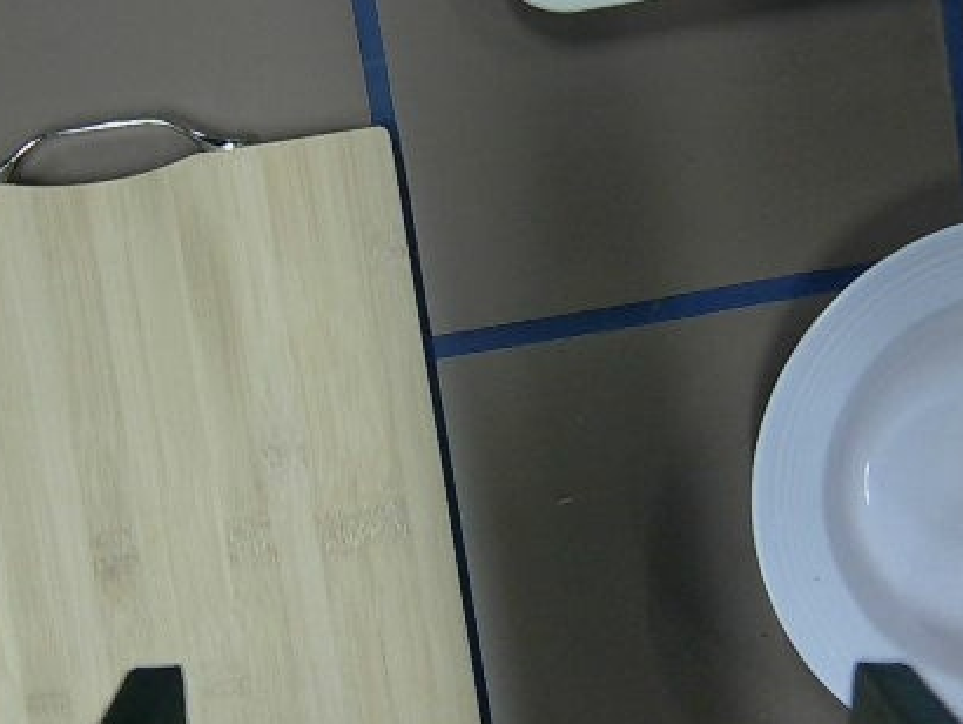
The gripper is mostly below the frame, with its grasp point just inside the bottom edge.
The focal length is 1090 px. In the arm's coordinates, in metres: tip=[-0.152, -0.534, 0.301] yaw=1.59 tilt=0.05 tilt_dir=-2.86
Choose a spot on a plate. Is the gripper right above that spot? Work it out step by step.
Plate: pixel (900, 551)
Going straight down, the gripper lands at: (463, 396)
Offset right in the picture ≈ 0.185 m
Offset up in the picture ≈ -0.068 m
Picture right, in the arm's axes = (cos(yaw), sin(yaw)) = (cos(1.59), sin(1.59)) = (-0.019, 1.000)
Picture up, in the arm's axes = (-sin(yaw), cos(yaw)) = (-1.000, -0.019)
Move = offset right × picture right + offset up × picture up = 0.185 × (-0.019, 1.000) + (-0.068) × (-1.000, -0.019) = (0.064, 0.186) m
New position = tip + move = (-0.152, -0.534) + (0.064, 0.186) = (-0.088, -0.348) m
Distance to move = √(0.064² + 0.186²) = 0.197 m
Lined up (within 0.02 m)? 0.197 ≥ 0.02, so no
